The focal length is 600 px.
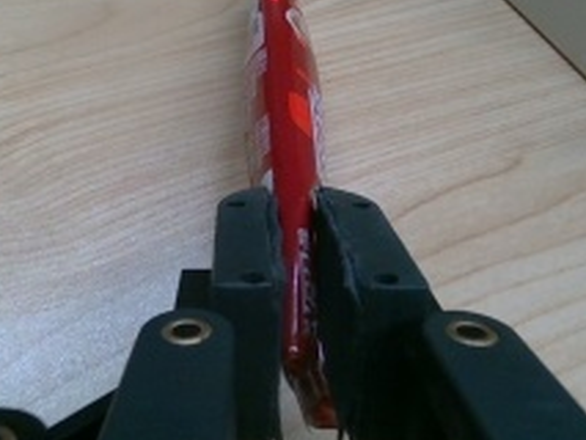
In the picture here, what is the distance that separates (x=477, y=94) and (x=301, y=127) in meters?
0.095

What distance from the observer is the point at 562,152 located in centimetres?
18.9

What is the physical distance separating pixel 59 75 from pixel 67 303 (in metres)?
0.069

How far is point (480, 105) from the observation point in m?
0.192

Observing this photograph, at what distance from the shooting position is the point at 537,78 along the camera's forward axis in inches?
8.14

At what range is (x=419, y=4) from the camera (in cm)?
21.6

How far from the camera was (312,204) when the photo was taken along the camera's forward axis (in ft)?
0.343

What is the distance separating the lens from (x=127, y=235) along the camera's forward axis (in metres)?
0.135

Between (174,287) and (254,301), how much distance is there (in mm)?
61

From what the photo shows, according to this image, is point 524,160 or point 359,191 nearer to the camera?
point 359,191

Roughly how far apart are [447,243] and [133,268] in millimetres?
80

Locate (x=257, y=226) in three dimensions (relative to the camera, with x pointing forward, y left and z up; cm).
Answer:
(9.0, 0.6, -0.1)

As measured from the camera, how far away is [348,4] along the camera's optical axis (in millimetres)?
206

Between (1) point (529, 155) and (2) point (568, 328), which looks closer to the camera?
(2) point (568, 328)

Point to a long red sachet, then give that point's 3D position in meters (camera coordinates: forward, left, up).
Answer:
[284, 83], at (0.131, 0.002, 0.030)

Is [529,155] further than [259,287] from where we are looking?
Yes

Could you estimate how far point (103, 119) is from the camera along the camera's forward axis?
152 mm

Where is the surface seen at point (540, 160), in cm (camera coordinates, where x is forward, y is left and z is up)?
(18.4, -7.3, 1.8)
